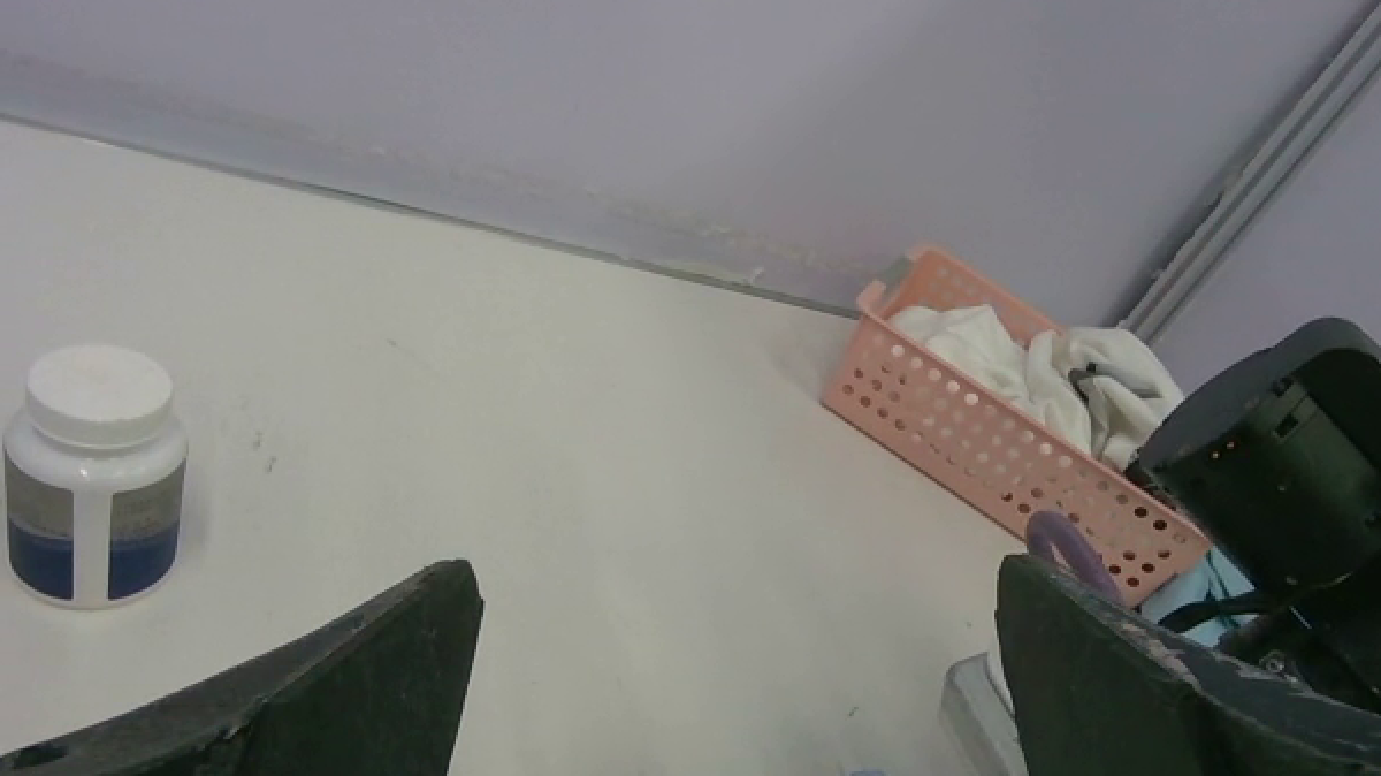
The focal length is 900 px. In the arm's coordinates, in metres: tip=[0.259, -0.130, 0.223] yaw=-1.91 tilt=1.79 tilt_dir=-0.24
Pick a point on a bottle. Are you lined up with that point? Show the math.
Bottle: pixel (97, 440)
Spot straight below the gripper: below the image
Offset right in the image ≈ -0.160 m
Offset up in the image ≈ 0.123 m
Image right, in the arm's axes = (cos(yaw), sin(yaw)) = (cos(-1.91), sin(-1.91)) = (-0.333, -0.943)
Image up, in the arm's axes = (-sin(yaw), cos(yaw)) = (0.943, -0.333)
Move = offset right × image right + offset up × image up = -0.160 × (-0.333, -0.943) + 0.123 × (0.943, -0.333) = (0.169, 0.110) m
New position = tip + move = (0.259, -0.130) + (0.169, 0.110) = (0.428, -0.020) m
Length of the move = √(0.169² + 0.110²) = 0.202 m
Lined up (within 0.02 m)? 0.202 ≥ 0.02, so no
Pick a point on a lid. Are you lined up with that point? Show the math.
Lid: pixel (97, 394)
Spot straight below the gripper: below the image
Offset right in the image ≈ -0.166 m
Offset up in the image ≈ 0.133 m
Image right, in the arm's axes = (cos(yaw), sin(yaw)) = (cos(-1.91), sin(-1.91)) = (-0.333, -0.943)
Image up, in the arm's axes = (-sin(yaw), cos(yaw)) = (0.943, -0.333)
Move = offset right × image right + offset up × image up = -0.166 × (-0.333, -0.943) + 0.133 × (0.943, -0.333) = (0.181, 0.112) m
New position = tip + move = (0.259, -0.130) + (0.181, 0.112) = (0.440, -0.018) m
Length of the move = √(0.181² + 0.112²) = 0.213 m
Lined up (within 0.02 m)? 0.213 ≥ 0.02, so no
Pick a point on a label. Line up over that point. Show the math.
Label: pixel (40, 510)
Spot straight below the gripper: below the image
Offset right in the image ≈ -0.172 m
Offset up in the image ≈ 0.115 m
Image right, in the arm's axes = (cos(yaw), sin(yaw)) = (cos(-1.91), sin(-1.91)) = (-0.333, -0.943)
Image up, in the arm's axes = (-sin(yaw), cos(yaw)) = (0.943, -0.333)
Move = offset right × image right + offset up × image up = -0.172 × (-0.333, -0.943) + 0.115 × (0.943, -0.333) = (0.166, 0.124) m
New position = tip + move = (0.259, -0.130) + (0.166, 0.124) = (0.425, -0.006) m
Length of the move = √(0.166² + 0.124²) = 0.207 m
Lined up before the move (within 0.02 m)? 0.207 ≥ 0.02, so no
